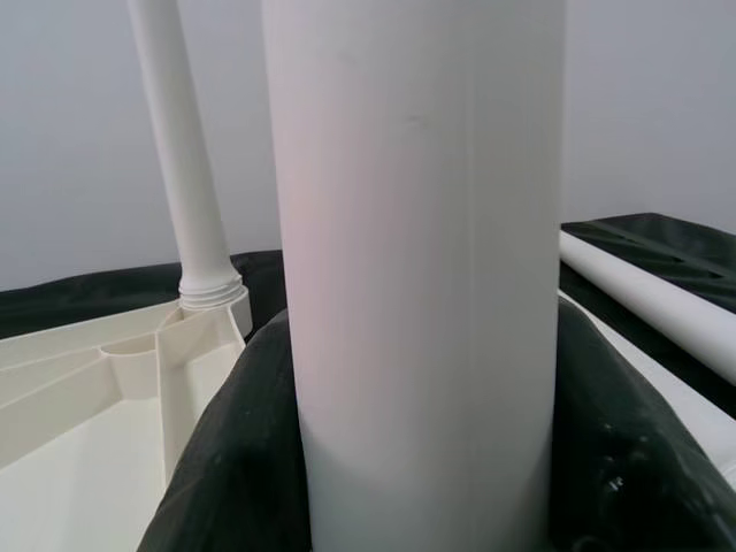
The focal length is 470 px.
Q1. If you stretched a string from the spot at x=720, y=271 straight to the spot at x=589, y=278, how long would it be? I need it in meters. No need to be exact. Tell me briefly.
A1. About 0.17 metres.

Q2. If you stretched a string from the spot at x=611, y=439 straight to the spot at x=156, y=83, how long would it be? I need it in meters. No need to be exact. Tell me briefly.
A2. About 0.35 metres.

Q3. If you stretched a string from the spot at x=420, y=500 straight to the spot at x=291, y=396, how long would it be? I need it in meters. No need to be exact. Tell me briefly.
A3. About 0.02 metres.

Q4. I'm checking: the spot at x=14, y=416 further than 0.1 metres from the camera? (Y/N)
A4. Y

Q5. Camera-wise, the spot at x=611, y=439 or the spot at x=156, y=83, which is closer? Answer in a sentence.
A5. That would be the spot at x=611, y=439.

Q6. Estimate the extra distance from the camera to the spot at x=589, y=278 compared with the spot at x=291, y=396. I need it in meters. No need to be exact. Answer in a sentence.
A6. The gap is 0.37 metres.

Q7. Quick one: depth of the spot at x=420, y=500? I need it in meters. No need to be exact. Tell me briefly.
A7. 0.06 metres.

